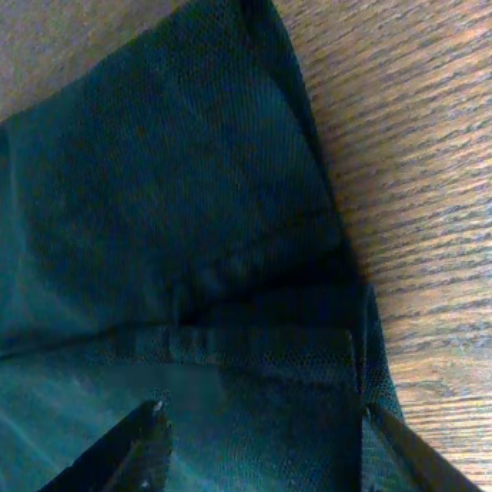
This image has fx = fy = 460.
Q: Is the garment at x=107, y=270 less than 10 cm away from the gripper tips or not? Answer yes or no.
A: Yes
